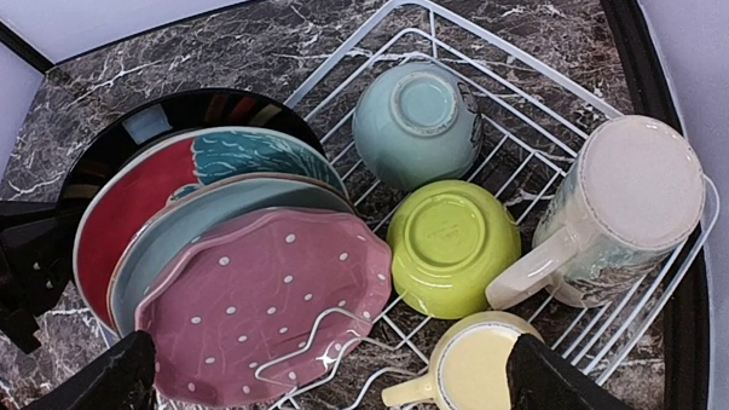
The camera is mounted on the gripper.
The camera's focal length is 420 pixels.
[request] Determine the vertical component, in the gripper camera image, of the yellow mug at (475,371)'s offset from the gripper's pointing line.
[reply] Jog 0.095 meters down.
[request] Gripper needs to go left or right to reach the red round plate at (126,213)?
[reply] It's left for the red round plate at (126,213).
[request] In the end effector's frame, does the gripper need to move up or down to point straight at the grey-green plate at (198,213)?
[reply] To aim directly at the grey-green plate at (198,213), the end effector must shift, in its own frame, down.
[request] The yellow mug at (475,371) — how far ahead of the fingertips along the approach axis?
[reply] Something like 0.058 meters.
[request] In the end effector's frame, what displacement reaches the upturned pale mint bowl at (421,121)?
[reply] Go 0.067 meters to the right, 0.025 meters down and 0.229 meters forward.
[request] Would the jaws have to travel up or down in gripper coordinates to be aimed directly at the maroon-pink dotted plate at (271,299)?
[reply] Move the gripper down.
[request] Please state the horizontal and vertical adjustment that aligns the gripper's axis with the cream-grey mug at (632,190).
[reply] 0.145 meters to the right and 0.000 meters up.
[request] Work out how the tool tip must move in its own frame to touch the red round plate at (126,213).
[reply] Using the gripper's own axes, the move from the fingertips to the red round plate at (126,213) is 0.126 meters to the left, 0.045 meters down and 0.130 meters forward.
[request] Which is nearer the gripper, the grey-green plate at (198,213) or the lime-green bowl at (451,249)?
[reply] Pretty sure it's the grey-green plate.
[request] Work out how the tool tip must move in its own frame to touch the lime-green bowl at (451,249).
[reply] In the end effector's own frame, reaching the lime-green bowl at (451,249) takes a move of 0.083 meters to the right, 0.093 meters down and 0.159 meters forward.
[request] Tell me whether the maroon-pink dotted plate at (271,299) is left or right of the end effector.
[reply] Left, that's it.
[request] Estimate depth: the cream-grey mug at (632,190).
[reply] It's about 0.164 meters away.
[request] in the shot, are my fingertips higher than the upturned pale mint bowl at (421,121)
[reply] No.
